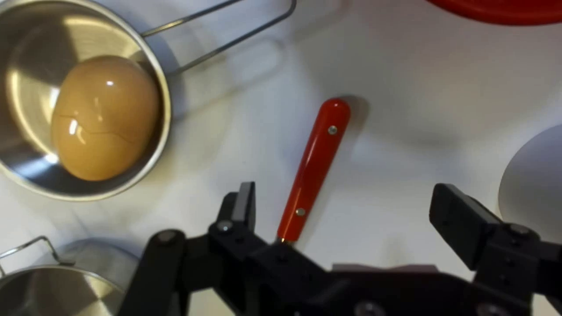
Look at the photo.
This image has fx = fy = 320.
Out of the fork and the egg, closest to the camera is the egg.
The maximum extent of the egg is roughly 63 mm.
